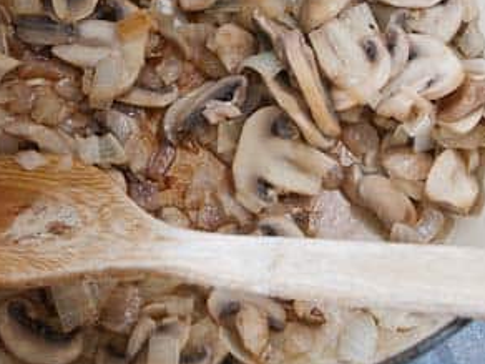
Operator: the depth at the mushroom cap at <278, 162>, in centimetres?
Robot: The camera is 49.2 centimetres from the mushroom cap at <278, 162>.
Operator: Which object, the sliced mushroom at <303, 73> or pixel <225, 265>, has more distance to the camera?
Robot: The sliced mushroom at <303, 73> sits farther back.
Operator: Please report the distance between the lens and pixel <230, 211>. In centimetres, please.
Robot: About 49.1 centimetres.
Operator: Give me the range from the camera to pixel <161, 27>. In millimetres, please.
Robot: The depth is 517 millimetres.
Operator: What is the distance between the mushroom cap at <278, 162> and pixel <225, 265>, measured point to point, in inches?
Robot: Looks like 2.9 inches.
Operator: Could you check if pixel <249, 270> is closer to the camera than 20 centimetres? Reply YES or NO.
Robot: NO
